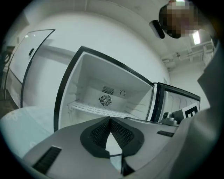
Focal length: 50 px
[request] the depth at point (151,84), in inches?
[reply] about 9.9 inches
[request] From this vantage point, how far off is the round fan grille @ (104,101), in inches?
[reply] about 14.2 inches
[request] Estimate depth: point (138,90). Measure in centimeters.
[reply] about 31.6 centimeters
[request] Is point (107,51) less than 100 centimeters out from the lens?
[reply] yes
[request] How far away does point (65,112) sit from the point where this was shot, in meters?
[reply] about 0.140 meters
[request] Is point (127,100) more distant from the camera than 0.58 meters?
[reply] no
